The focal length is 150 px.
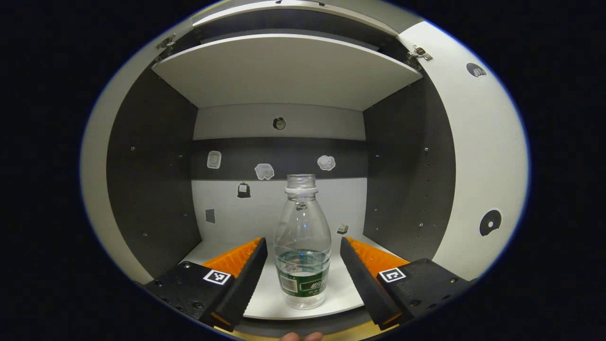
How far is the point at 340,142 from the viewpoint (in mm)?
399

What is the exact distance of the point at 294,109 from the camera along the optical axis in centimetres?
37.4

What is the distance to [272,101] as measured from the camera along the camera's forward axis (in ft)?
1.161

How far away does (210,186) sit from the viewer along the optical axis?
0.327 metres

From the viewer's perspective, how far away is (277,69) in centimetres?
21.3

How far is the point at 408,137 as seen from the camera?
0.245m

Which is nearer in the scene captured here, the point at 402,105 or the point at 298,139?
the point at 402,105

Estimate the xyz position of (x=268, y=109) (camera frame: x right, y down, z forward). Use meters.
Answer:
(-0.087, -0.188, 0.360)

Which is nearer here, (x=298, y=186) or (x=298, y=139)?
(x=298, y=186)

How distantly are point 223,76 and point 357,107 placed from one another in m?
0.363

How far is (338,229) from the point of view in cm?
39.9

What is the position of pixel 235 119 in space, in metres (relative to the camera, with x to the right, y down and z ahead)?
(-0.170, -0.156, 0.340)

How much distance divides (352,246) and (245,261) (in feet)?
0.313

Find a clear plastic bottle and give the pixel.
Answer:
(303, 246)

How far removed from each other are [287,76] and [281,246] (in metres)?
0.315

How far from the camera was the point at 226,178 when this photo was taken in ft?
1.105

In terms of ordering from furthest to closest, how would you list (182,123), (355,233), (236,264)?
(355,233) > (182,123) > (236,264)

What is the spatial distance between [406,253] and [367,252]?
0.752ft
